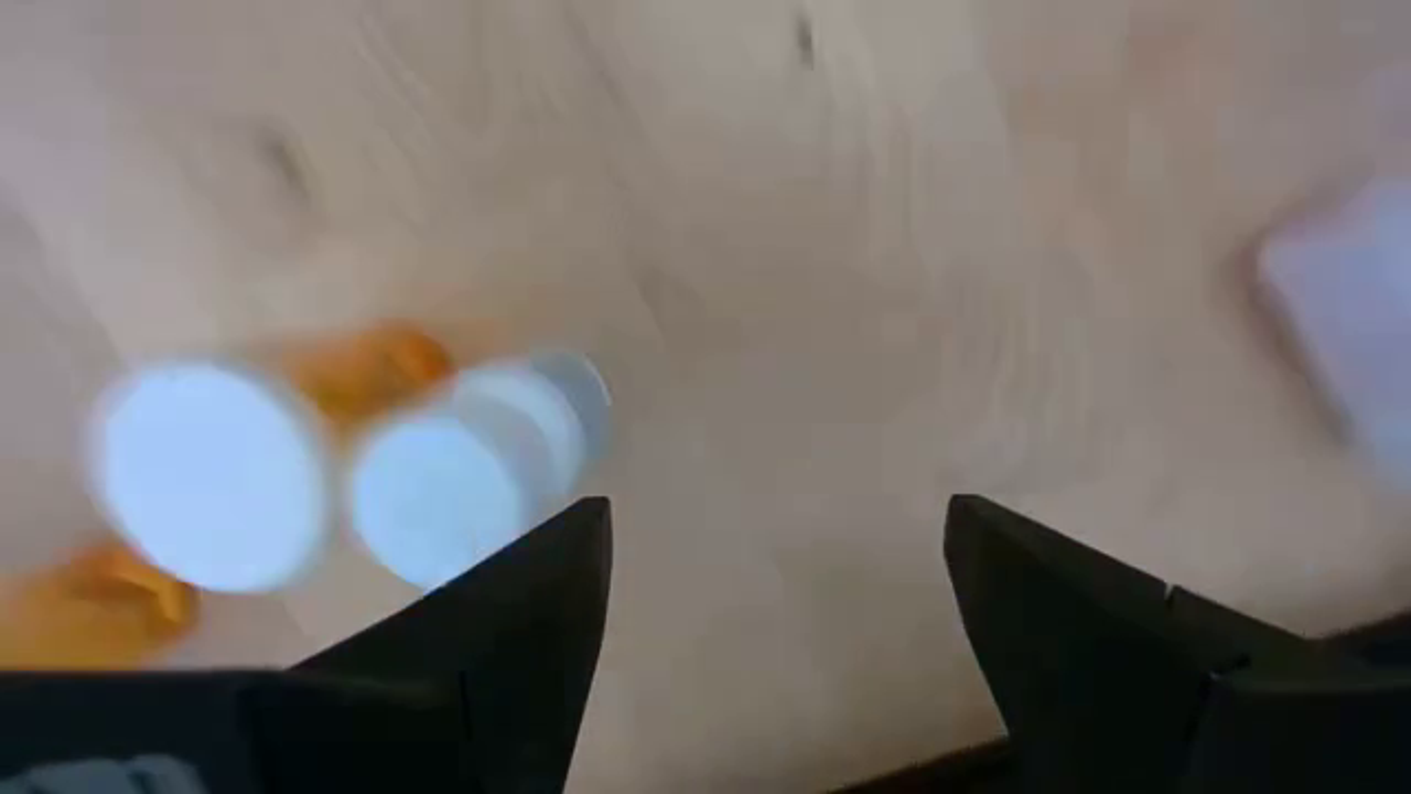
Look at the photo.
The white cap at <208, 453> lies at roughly 12 centimetres from the camera.
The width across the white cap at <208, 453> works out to 4 centimetres.
